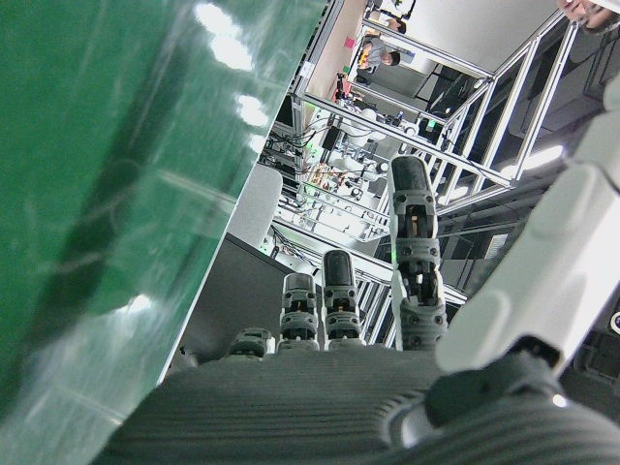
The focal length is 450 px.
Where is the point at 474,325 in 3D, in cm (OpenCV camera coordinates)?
(2.8, 1.5, 7.8)

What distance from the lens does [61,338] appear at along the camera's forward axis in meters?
0.120

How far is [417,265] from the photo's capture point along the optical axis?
0.648ft

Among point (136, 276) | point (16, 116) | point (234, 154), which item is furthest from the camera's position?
point (234, 154)

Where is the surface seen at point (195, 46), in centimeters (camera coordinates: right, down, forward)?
(-3.2, -5.2, 12.5)

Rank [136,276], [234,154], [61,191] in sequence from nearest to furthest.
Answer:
1. [61,191]
2. [136,276]
3. [234,154]

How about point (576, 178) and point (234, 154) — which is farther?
point (234, 154)

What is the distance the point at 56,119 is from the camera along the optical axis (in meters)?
0.080

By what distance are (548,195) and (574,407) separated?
0.120ft

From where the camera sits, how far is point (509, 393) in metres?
0.066

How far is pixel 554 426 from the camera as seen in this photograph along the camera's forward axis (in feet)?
0.199

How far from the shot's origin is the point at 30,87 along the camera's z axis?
0.070 metres

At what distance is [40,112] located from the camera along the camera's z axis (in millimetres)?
74

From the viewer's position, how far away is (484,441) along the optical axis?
0.061 m

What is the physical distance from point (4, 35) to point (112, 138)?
4.1 cm

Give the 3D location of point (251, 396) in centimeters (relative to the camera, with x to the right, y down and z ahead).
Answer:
(-1.1, 2.9, 8.2)

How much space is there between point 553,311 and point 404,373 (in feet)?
0.101

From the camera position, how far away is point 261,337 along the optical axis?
0.201 m

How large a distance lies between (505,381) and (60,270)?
96mm

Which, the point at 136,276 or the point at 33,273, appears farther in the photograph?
the point at 136,276

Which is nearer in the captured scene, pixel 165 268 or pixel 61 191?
pixel 61 191

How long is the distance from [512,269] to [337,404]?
0.039 m
